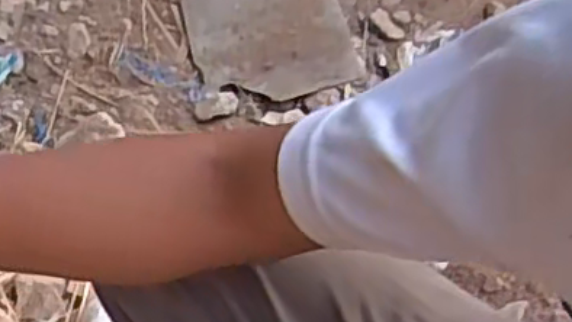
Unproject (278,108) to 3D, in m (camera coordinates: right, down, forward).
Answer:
(-0.011, -0.069, 1.131)

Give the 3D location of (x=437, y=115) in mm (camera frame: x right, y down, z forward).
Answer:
(61, -19, 357)

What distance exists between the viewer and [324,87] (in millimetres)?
1128

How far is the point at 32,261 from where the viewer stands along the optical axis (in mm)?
471

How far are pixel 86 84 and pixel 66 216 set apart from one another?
0.737 m

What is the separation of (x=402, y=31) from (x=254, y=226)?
31.02 inches

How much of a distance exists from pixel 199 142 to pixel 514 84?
180 mm

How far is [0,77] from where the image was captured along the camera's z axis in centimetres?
115.0

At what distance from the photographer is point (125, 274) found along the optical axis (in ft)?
1.517

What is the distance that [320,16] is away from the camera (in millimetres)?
1189

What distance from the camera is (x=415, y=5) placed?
120.8 cm

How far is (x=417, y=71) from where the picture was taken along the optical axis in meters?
0.382

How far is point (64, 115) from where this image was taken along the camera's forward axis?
112.0cm

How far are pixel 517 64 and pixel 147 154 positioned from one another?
0.680 ft

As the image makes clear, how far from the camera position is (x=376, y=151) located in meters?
0.373

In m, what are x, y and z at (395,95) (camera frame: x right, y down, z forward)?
(0.047, -0.029, 0.381)

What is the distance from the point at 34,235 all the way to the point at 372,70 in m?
0.743
